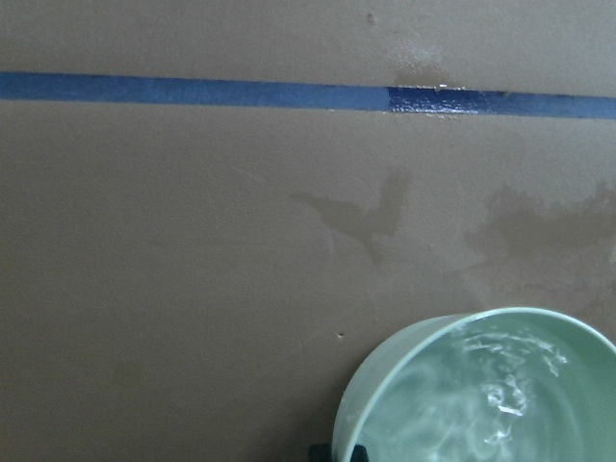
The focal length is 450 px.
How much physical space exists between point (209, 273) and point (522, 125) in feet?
0.482

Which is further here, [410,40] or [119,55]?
[410,40]

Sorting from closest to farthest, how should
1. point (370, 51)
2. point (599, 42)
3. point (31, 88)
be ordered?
point (31, 88) < point (370, 51) < point (599, 42)

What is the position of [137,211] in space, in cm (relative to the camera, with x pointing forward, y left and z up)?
(16.3, 6.2, 0.8)

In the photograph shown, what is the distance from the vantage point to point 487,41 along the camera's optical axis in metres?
0.190

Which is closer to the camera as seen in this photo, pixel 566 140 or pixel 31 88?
pixel 31 88

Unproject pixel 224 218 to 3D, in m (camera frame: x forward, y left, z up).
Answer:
(0.169, 0.032, 0.006)

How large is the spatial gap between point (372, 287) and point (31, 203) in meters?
0.130

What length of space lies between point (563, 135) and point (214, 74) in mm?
153

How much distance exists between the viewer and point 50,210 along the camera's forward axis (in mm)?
157

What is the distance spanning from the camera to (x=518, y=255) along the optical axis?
195 millimetres

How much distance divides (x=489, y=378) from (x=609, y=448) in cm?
5.4

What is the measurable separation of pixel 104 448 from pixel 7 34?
0.491 ft

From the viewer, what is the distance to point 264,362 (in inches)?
6.80

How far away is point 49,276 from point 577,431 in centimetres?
21.6

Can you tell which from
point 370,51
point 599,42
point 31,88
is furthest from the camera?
point 599,42

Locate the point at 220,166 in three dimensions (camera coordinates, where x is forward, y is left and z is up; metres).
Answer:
(0.169, 0.033, 0.026)

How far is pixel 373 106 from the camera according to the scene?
0.596 ft

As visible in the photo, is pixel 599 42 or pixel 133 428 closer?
pixel 133 428

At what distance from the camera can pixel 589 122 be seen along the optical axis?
0.662 ft

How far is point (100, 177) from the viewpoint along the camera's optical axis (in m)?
0.160

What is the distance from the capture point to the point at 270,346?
17.3 cm

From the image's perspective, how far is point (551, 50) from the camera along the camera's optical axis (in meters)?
0.197
